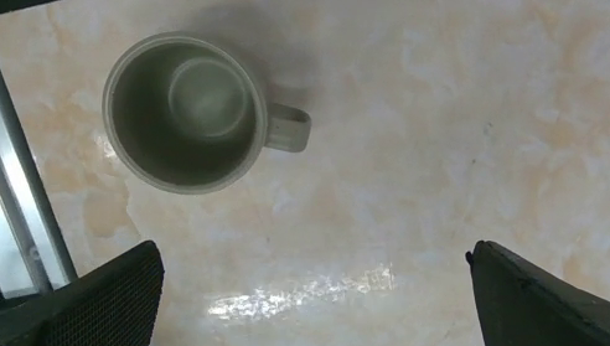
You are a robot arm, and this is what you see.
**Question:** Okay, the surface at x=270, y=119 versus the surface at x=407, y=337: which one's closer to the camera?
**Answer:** the surface at x=270, y=119

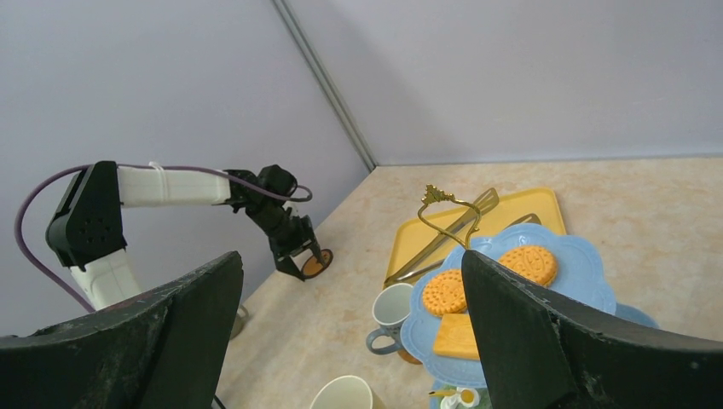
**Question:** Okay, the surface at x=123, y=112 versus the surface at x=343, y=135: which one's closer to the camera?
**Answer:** the surface at x=123, y=112

